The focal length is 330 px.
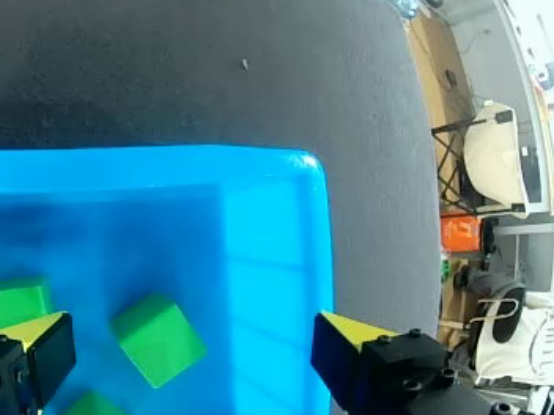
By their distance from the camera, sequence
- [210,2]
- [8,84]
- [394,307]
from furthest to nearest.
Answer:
[394,307], [210,2], [8,84]

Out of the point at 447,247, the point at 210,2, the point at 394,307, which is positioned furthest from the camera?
the point at 447,247

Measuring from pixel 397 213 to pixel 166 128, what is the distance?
0.198 metres

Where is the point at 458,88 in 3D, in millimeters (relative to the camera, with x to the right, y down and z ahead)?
(1451, -877, 2183)

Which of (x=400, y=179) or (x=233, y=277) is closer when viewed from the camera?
(x=233, y=277)

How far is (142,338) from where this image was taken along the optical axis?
118mm

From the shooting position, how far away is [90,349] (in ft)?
0.429

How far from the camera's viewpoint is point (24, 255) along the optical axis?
11.7 cm

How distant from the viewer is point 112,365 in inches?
5.37

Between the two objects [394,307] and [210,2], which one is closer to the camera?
[210,2]

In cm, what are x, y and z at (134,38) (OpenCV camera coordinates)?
(-7.6, -9.6, 15.7)

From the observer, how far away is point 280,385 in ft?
0.450

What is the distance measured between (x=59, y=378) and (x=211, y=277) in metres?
0.099

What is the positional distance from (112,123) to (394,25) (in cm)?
30.8

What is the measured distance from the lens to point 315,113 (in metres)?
0.225

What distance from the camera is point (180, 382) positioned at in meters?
0.155

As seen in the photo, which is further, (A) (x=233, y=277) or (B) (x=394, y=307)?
(B) (x=394, y=307)

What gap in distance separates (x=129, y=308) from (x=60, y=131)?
0.308 feet

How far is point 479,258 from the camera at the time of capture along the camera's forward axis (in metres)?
1.761

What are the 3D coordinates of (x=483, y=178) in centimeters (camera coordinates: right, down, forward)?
(97.5, -12.5, 132.6)

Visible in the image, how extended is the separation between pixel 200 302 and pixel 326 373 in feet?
0.294

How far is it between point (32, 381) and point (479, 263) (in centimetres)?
232.4

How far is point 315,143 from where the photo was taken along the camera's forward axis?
223mm
